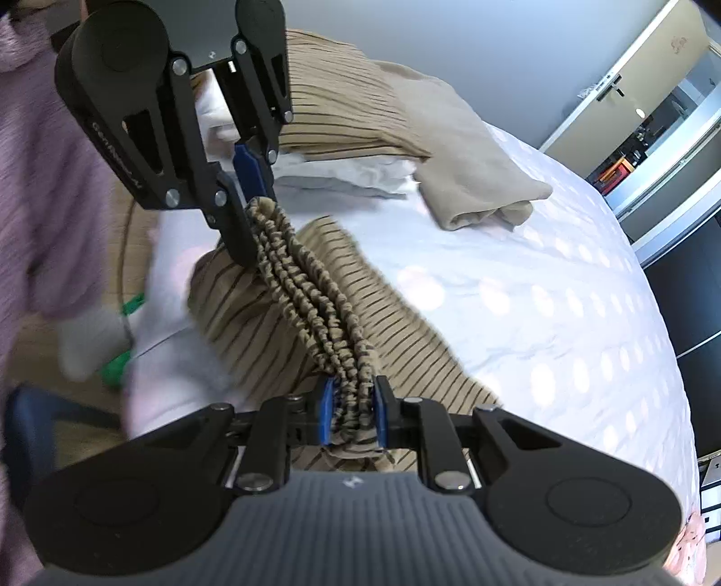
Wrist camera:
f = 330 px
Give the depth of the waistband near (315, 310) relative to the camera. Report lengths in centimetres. 14.2 cm.
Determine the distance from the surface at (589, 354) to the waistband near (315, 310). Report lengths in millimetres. 681 mm.
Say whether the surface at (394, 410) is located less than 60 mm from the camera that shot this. No.
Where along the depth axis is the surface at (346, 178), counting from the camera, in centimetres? 46.0 cm.
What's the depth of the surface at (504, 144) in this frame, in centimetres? 96.0 cm.
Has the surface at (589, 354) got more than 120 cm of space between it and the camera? No.
